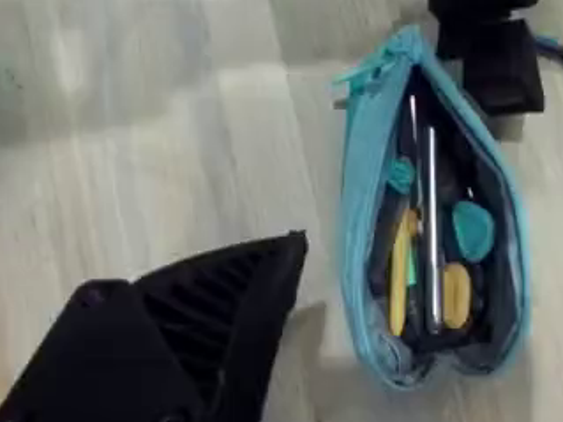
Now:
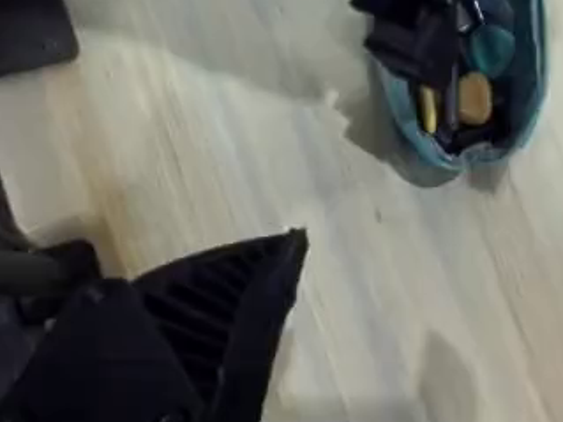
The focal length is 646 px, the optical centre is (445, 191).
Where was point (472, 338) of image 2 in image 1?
out of view
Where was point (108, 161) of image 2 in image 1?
[1, 343]
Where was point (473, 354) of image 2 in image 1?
out of view
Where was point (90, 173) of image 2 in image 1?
out of view
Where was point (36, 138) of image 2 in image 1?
out of view
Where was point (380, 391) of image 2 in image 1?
out of view
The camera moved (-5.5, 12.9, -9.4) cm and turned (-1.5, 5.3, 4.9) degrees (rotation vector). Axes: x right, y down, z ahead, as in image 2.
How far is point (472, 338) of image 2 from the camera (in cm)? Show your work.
In image 1: out of view, so can't triangulate
Estimated depth ≈ 51.1 cm
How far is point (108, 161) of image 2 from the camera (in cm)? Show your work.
In image 1: (1, 343)
Lens distortion: small
With the camera's turn undone = (1, 343) rotated by (1.5, -5.3, -4.9) degrees = (-74, 378)
Parallax in y = 378 - 161 = 217 px
Pixels from centre = 378 - 191 = 187 px
Depth = (focal length · move down - pixels from centre · move ahead) / parallax = (646 · 12.9 - 187 · (-9.4)) / 217 = (8333.4 - (-1757.8)) / 217 = 10091.2 / 217 = 46.5 cm
